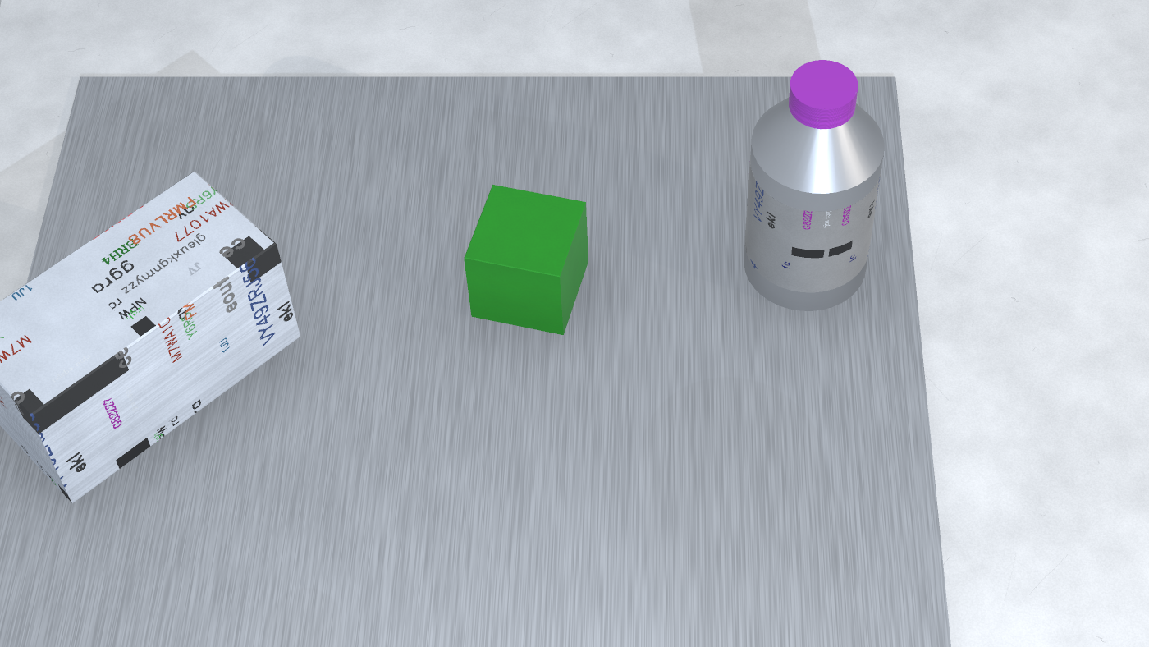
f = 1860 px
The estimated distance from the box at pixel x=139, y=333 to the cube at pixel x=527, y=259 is 18.2 cm.
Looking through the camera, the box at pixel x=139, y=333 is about 82.2 cm away.
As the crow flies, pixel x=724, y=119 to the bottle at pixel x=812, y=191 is 15.8 cm.
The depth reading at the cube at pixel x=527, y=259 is 87.4 cm.
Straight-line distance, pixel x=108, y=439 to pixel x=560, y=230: 23.0 cm.
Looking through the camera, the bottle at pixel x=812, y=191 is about 83.7 cm away.
